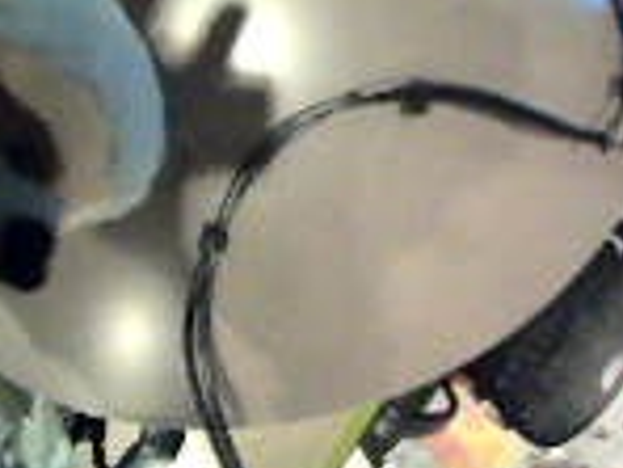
The depth at point (x=524, y=73) is 15.5 centimetres.
From the viewpoint of this photo, point (x=292, y=48) is 11.9 centimetres away.
The offset in depth of point (x=511, y=179) relative to point (x=183, y=166) is 5.3 centimetres.
Relative to the camera, point (x=288, y=330) sits at a depth of 17.2 centimetres.
